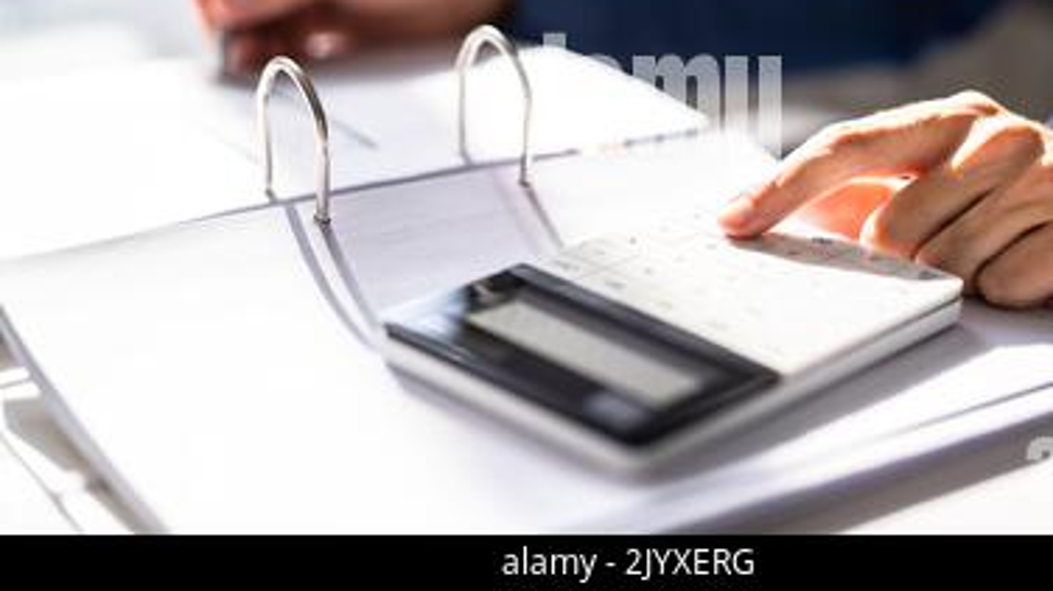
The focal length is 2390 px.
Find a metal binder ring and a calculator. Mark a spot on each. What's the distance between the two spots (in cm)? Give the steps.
Metal binder ring: at (315, 119), depth ~ 76.6 cm
Calculator: at (665, 331), depth ~ 67.0 cm
Gap in the image plane ~ 12.6 cm
Depth gap = 76.6 - 67.0 = 9.6 cm
Distance = sqrt(gap in the image plane**2 + depth gap**2) = sqrt(12.6**2 + 9.6**2) = 15.8 cm
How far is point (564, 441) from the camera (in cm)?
64.0
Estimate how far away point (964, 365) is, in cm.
69.9
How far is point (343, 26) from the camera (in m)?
1.057
